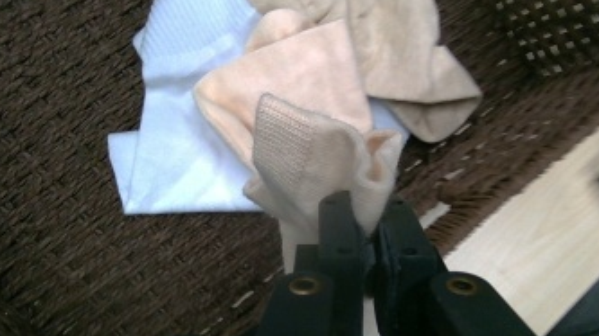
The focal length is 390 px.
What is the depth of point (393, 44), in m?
0.253
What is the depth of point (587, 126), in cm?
18.6
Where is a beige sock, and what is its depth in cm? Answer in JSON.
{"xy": [299, 67], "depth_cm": 22.1}
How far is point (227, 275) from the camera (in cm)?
25.1
